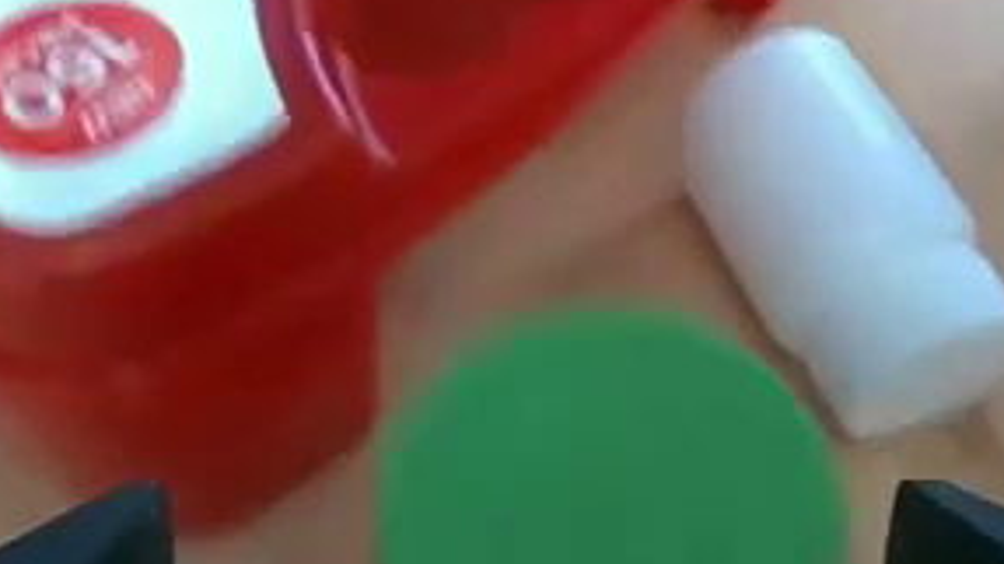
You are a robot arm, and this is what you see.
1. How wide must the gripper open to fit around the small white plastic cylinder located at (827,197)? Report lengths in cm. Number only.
4.0
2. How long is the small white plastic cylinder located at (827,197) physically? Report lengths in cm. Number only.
7.7
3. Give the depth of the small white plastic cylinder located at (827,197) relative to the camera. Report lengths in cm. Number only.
20.0
